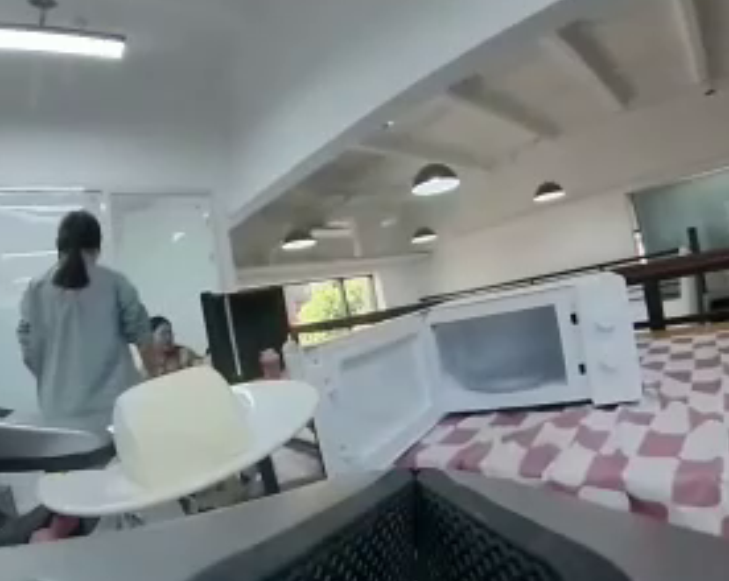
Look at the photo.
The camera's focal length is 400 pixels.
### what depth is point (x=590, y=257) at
5.21 meters

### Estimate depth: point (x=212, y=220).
3.67 meters

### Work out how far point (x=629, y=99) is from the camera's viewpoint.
4.49 meters

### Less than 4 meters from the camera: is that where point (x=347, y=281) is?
no

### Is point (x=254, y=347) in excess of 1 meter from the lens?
yes

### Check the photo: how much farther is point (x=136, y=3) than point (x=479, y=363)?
1.64 meters

